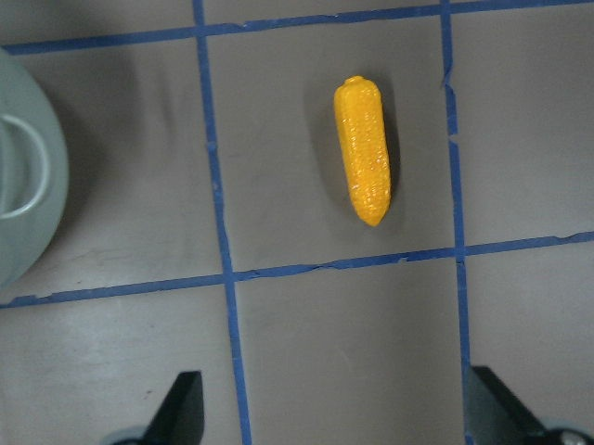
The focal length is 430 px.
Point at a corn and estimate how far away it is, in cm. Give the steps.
Pixel: (357, 97)
Edges: (354, 76), (372, 225)
Apparent size = √((372 - 354)² + (225 - 76)²) = 150 px
Real size ≈ 13.8 cm
Depth = focal length × real size / apparent size = 430 × 13.8 / 150 = 39.6 cm
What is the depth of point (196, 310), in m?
0.433
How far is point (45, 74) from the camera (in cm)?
40.0
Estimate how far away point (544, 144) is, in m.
0.433
